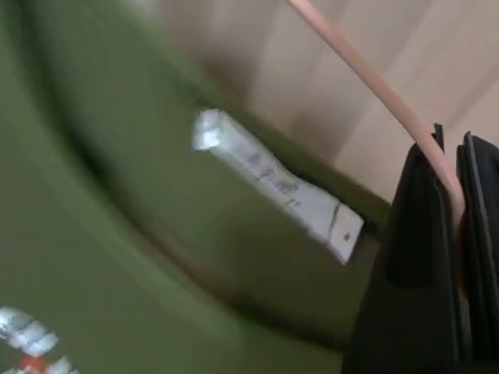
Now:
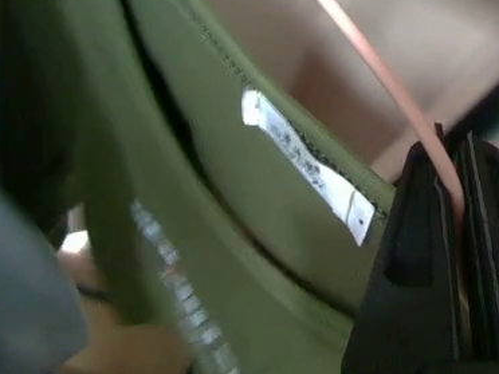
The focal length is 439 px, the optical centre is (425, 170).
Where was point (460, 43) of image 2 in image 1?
out of view
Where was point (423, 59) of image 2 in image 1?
out of view
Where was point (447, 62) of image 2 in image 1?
out of view
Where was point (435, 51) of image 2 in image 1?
out of view
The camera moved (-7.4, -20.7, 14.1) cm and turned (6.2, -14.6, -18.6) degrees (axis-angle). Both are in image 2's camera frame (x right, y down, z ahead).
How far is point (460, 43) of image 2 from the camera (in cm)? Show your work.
In image 1: out of view, so can't triangulate
Depth ~ 39.4 cm
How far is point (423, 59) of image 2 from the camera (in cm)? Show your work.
In image 1: out of view, so can't triangulate
Depth ~ 42.0 cm
